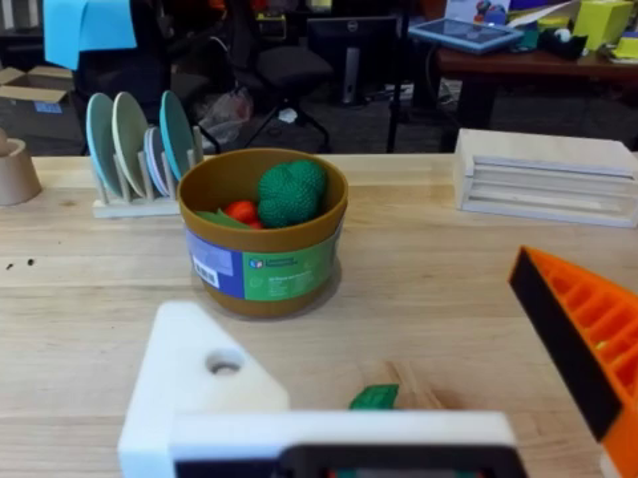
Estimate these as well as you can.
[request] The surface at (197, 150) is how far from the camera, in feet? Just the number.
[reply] 1.8
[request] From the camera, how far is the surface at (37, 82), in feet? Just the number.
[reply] 9.1
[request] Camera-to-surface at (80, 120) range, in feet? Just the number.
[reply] 8.1
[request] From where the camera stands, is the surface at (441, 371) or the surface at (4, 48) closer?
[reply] surface at (441, 371)
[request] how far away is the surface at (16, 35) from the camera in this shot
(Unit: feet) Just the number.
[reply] 9.7
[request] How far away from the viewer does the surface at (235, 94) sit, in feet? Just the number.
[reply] 9.6
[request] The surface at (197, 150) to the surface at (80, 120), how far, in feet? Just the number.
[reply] 7.4
